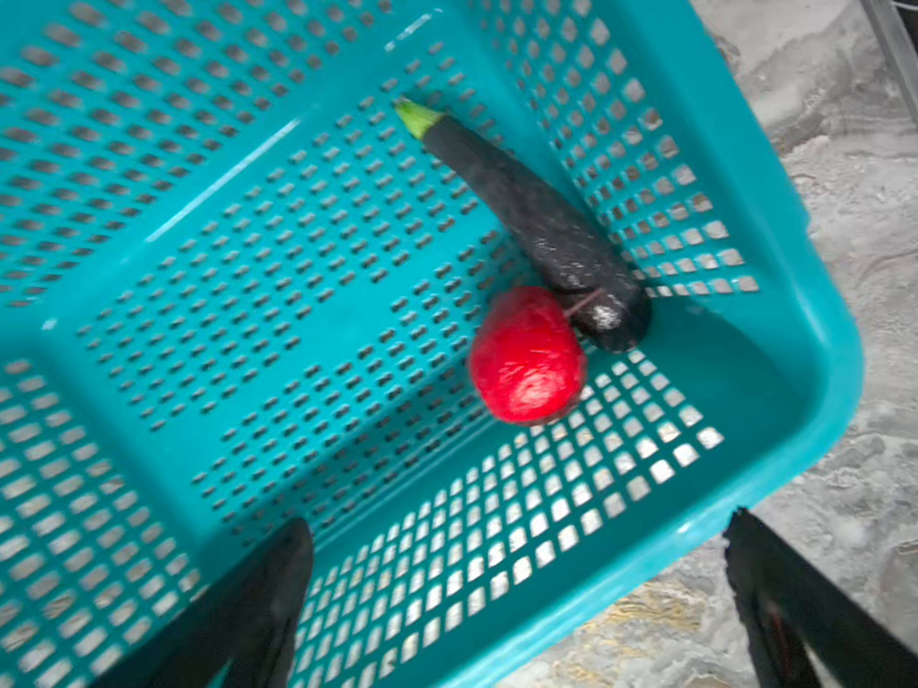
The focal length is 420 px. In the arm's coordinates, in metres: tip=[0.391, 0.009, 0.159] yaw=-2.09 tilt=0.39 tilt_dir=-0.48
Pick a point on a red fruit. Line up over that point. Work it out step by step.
Red fruit: at (528, 356)
Spot straight below the gripper: (521, 405)
Gap right in the picture ≈ 0.003 m
Gap up in the picture ≈ 0.020 m
Picture right, in the arm's axes = (cos(yaw), sin(yaw)) = (cos(-2.09), sin(-2.09)) = (-0.496, -0.868)
Picture up, in the arm's axes = (-sin(yaw), cos(yaw)) = (0.868, -0.496)
Move = gap right × picture right + gap up × picture up = 0.003 × (-0.496, -0.868) + 0.020 × (0.868, -0.496) = (0.016, -0.013) m
Goal = tip + move = (0.391, 0.009) + (0.016, -0.013) = (0.407, -0.004) m
Distance to move = √(0.016² + (-0.013)²) = 0.021 m
Lined up before the move (within 0.02 m)? 0.021 ≥ 0.02, so no
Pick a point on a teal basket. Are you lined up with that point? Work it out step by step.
Teal basket: at (222, 273)
Spot straight below the gripper: (521, 405)
Gap right in the picture ≈ -0.163 m
Gap up in the picture ≈ 0.053 m
Picture right, in the arm's axes = (cos(yaw), sin(yaw)) = (cos(-2.09), sin(-2.09)) = (-0.496, -0.868)
Picture up, in the arm's axes = (-sin(yaw), cos(yaw)) = (0.868, -0.496)
Move = gap right × picture right + gap up × picture up = -0.163 × (-0.496, -0.868) + 0.053 × (0.868, -0.496) = (0.127, 0.115) m
Goal = tip + move = (0.391, 0.009) + (0.127, 0.115) = (0.518, 0.124) m
Distance to move = √(0.127² + 0.115²) = 0.171 m
Lined up (within 0.02 m)? 0.171 ≥ 0.02, so no
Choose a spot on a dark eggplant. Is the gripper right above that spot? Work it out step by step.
Dark eggplant: at (565, 247)
Spot straight below the gripper: (521, 405)
Gap right in the picture ≈ 0.021 m
Gap up in the picture ≈ 0.065 m
Picture right, in the arm's axes = (cos(yaw), sin(yaw)) = (cos(-2.09), sin(-2.09)) = (-0.496, -0.868)
Picture up, in the arm's axes = (-sin(yaw), cos(yaw)) = (0.868, -0.496)
Move = gap right × picture right + gap up × picture up = 0.021 × (-0.496, -0.868) + 0.065 × (0.868, -0.496) = (0.046, -0.050) m
Goal = tip + move = (0.391, 0.009) + (0.046, -0.050) = (0.437, -0.041) m
Distance to move = √(0.046² + (-0.050)²) = 0.068 m
Lined up (within 0.02 m)? 0.068 ≥ 0.02, so no
